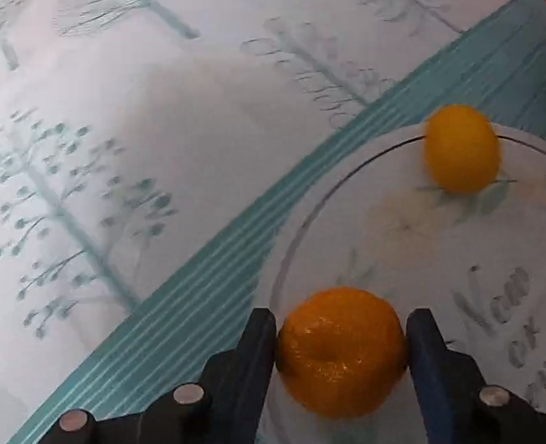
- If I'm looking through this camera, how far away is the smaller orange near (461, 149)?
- 13.1 cm
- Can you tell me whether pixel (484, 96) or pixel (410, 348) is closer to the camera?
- pixel (410, 348)
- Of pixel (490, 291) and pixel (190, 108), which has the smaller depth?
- pixel (490, 291)
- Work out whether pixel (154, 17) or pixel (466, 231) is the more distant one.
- pixel (154, 17)
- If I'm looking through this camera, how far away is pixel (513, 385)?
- 12.6 cm
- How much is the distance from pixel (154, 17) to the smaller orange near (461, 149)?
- 16.8 cm
